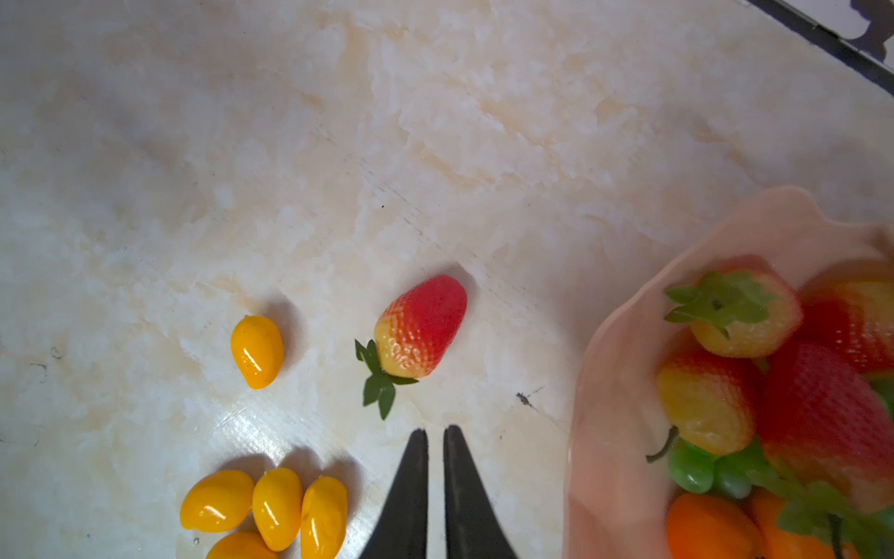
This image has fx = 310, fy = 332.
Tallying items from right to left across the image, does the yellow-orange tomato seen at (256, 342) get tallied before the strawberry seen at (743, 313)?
no
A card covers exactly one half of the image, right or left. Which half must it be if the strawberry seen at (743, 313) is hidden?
right
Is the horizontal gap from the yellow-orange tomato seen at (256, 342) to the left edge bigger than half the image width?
no
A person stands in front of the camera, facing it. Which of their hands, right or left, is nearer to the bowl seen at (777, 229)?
left
